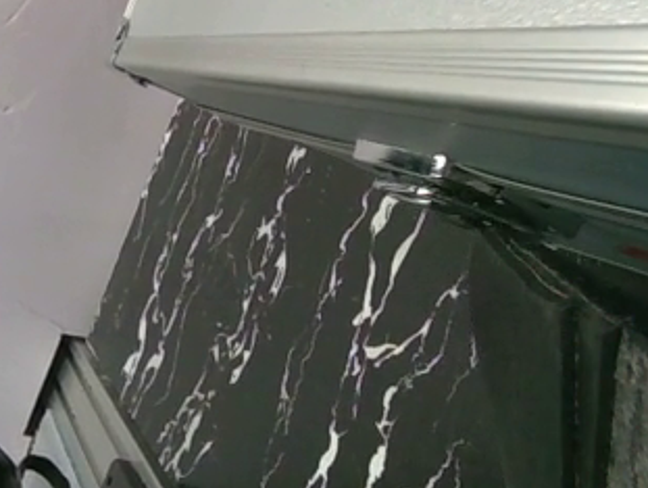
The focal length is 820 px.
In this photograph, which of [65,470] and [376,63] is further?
[65,470]

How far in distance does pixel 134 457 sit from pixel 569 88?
0.490m

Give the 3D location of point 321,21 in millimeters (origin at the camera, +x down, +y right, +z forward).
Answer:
(-40, 0, 146)

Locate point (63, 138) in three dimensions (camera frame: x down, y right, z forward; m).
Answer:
(-0.089, -0.222, 0.681)

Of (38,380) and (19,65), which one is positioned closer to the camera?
(19,65)

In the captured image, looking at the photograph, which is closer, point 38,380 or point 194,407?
point 194,407

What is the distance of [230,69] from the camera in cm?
17.0

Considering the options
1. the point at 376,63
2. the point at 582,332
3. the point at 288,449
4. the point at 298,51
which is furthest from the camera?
the point at 288,449

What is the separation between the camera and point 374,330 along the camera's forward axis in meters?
0.365

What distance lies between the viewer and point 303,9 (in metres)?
0.152

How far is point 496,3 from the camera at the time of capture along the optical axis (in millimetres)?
110

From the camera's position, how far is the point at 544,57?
0.100m

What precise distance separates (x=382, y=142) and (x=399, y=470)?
201 millimetres

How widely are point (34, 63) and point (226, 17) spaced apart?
53.2cm

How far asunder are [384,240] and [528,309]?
0.842 feet

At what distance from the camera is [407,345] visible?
13.50 inches

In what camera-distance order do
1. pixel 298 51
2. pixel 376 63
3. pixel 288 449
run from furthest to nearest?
pixel 288 449
pixel 298 51
pixel 376 63

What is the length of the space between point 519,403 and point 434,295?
0.211 m

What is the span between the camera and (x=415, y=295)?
347 millimetres

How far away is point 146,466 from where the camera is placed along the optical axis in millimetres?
518

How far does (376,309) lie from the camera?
36.8 centimetres

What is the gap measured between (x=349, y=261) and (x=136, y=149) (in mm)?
371

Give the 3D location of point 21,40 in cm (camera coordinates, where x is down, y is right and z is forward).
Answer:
(-16.6, -24.9, 64.6)
